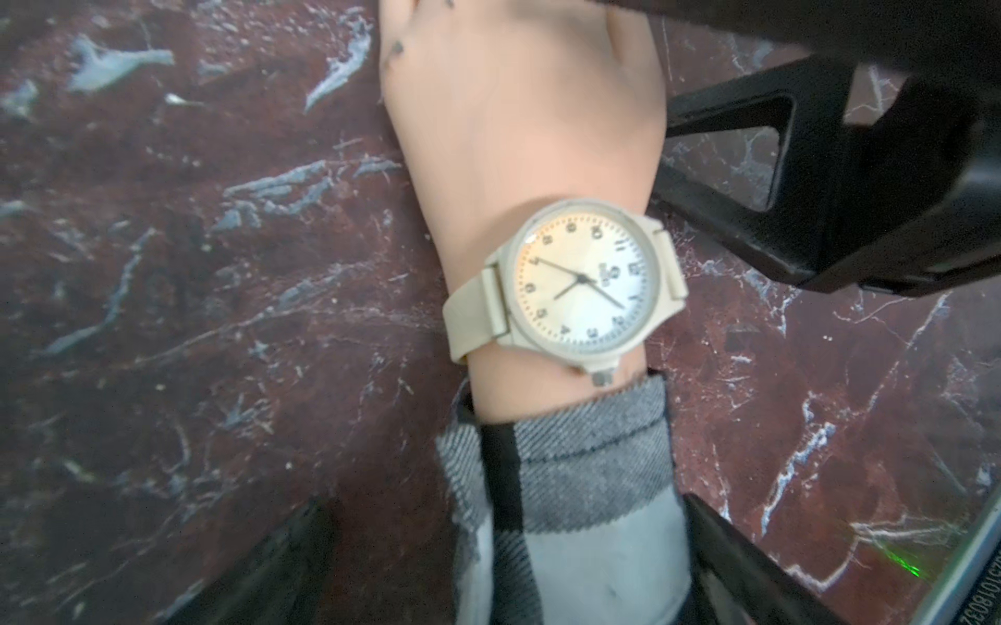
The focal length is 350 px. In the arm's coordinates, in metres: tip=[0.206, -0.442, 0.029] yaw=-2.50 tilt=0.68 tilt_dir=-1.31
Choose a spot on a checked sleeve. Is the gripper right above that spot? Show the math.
Checked sleeve: pixel (569, 486)
Spot straight below the gripper: (498, 509)
Error right in the picture ≈ 0.008 m
Error up in the picture ≈ 0.012 m
Picture right, in the arm's axes = (cos(yaw), sin(yaw)) = (cos(-2.50), sin(-2.50)) = (-0.801, -0.598)
Picture up, in the arm's axes = (-sin(yaw), cos(yaw)) = (0.598, -0.801)
Move = error right × picture right + error up × picture up = 0.008 × (-0.801, -0.598) + 0.012 × (0.598, -0.801) = (0.001, -0.014) m
Goal = tip + move = (0.206, -0.442) + (0.001, -0.014) = (0.207, -0.456) m
Distance to move = √(0.001² + (-0.014)²) = 0.014 m
Lined up (within 0.02 m)? 0.014 < 0.02, so yes
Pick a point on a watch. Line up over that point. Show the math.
Watch: pixel (575, 287)
Spot straight below the gripper: (498, 509)
Error right in the picture ≈ 0.008 m
Error up in the picture ≈ 0.051 m
Picture right, in the arm's axes = (cos(yaw), sin(yaw)) = (cos(-2.50), sin(-2.50)) = (-0.801, -0.598)
Picture up, in the arm's axes = (-sin(yaw), cos(yaw)) = (0.598, -0.801)
Move = error right × picture right + error up × picture up = 0.008 × (-0.801, -0.598) + 0.051 × (0.598, -0.801) = (0.024, -0.046) m
Goal = tip + move = (0.206, -0.442) + (0.024, -0.046) = (0.230, -0.488) m
Distance to move = √(0.024² + (-0.046)²) = 0.052 m
Lined up before moving (within 0.02 m)? 0.052 ≥ 0.02, so no
